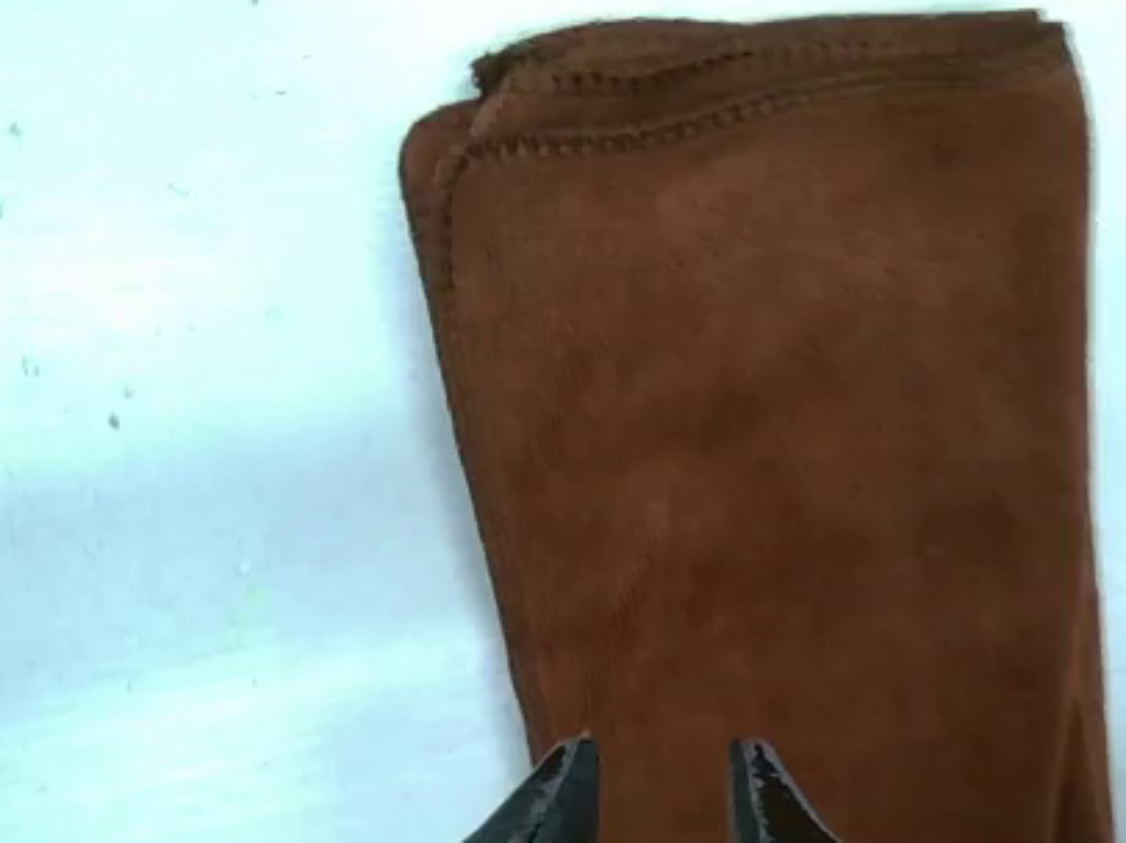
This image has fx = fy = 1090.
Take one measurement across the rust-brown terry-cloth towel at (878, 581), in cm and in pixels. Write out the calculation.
True size ≈ 14.6 cm
Endpoints: (512, 659), (1087, 537)
Apparent size = sqrt((1087 - 512)^2 + (659 - 537)^2) = 588 px
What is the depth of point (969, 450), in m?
0.26
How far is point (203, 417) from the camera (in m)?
0.23
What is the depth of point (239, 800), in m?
0.24
